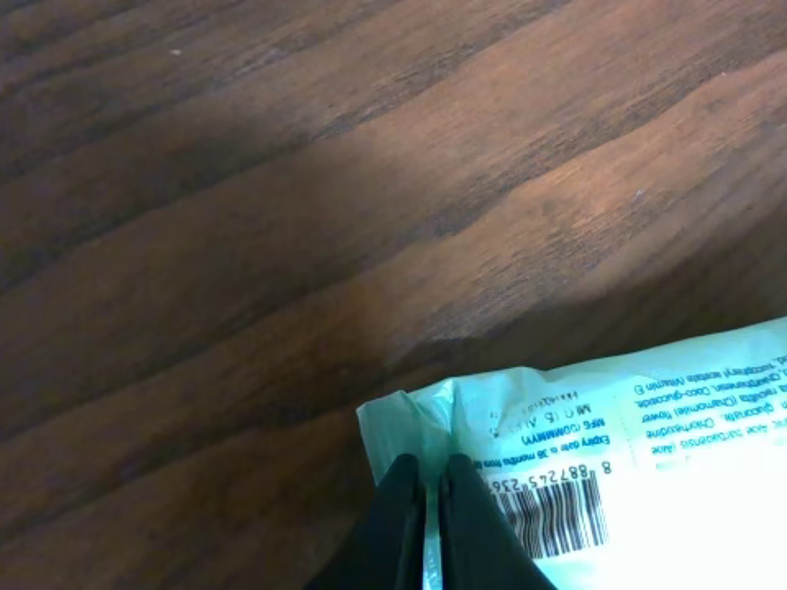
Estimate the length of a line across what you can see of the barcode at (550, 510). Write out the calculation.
True size ≈ 1.0 cm
Opposite edges: (545, 487), (561, 552)
Size in pixels = √((561 - 545)² + (552 - 487)²) = 67 px
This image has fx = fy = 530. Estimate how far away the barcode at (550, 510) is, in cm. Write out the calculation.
Depth = focal length · true size / size in pixels = 530 · 1.0 / 67 = 7.9 cm
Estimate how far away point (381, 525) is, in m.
0.07
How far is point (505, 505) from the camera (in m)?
0.08
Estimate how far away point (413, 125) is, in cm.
9.9
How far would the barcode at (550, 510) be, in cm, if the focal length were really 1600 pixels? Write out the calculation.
Depth = focal length · true size / size in pixels = 1600 · 1.0 / 67 = 23.9 cm
